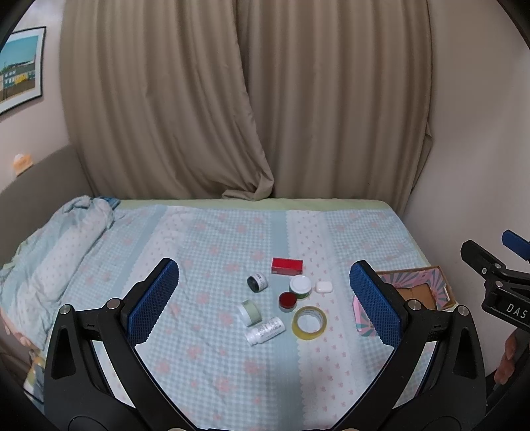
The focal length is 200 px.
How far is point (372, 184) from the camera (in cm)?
107.8
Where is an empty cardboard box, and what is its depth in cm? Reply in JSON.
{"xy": [417, 293], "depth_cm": 51.2}
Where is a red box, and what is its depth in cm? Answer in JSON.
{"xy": [287, 266], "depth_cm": 64.6}
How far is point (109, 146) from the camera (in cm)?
87.1
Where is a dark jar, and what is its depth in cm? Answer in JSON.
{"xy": [257, 282], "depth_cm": 58.8}
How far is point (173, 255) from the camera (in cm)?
71.7
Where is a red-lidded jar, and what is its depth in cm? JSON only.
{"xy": [287, 301], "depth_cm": 53.9}
